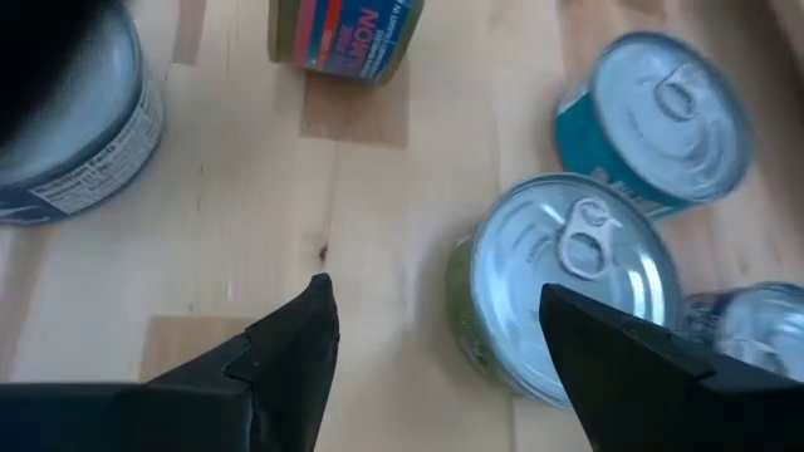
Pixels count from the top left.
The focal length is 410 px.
Q1. Pulling the silver lid seen at [565, 234] to centre it in the picture: is the trailing edge its left or right side?
A1. Right.

Q2. If the wrist turned the camera away from the silver-lidded tin seen at [79, 148], would it be turning right or left?
A2. Right.

Q3. With sorted(objs, key=lambda o: o.x), would the silver lid seen at [565, 234] appear after or before a detection at the image's centre column?
A3. After.

